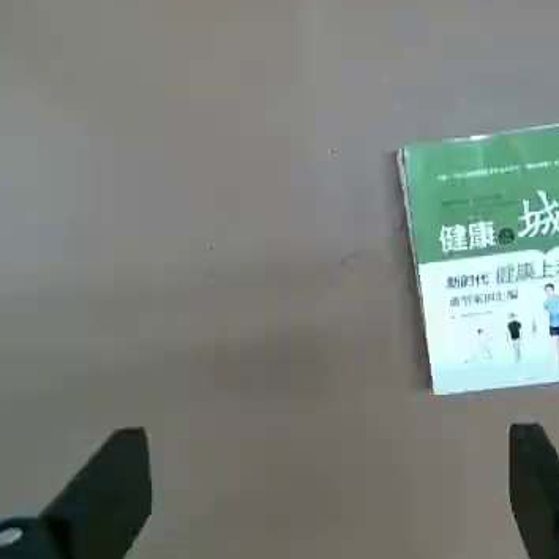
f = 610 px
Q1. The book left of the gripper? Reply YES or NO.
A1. NO

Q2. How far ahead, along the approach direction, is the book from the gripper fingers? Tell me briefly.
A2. About 42 cm along the axis.

